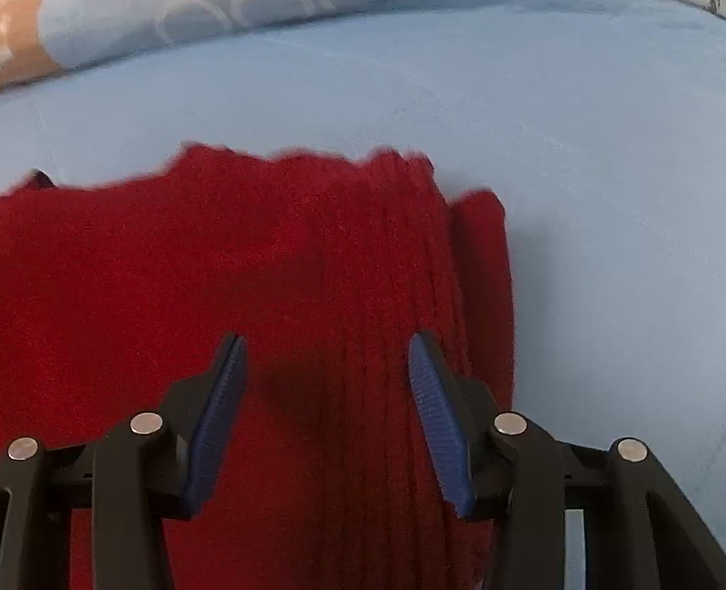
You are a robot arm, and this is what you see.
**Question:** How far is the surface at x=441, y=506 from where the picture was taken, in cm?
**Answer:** 11.4

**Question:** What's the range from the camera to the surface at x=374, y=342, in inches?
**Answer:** 5.6

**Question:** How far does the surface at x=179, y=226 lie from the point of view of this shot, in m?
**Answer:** 0.191

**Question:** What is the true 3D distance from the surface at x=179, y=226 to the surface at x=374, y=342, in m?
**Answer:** 0.113

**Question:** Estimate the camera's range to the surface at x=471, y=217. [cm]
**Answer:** 17.4

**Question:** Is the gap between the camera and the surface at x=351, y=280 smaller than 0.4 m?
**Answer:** yes

